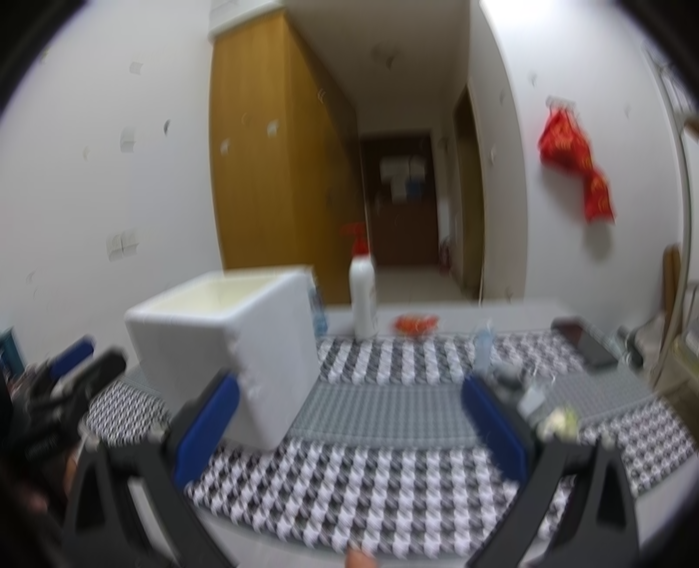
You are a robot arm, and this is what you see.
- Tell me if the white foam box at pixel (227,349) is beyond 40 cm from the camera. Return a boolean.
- false
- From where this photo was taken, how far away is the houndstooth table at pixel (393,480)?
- 20.6 cm
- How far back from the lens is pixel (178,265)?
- 127.6 cm
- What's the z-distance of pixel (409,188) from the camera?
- 359.9 cm
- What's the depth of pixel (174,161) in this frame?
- 114.2 cm
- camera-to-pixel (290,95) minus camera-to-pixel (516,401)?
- 102.7 cm
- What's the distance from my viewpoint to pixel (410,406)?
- 30.5 cm
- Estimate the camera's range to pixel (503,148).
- 125.5 cm
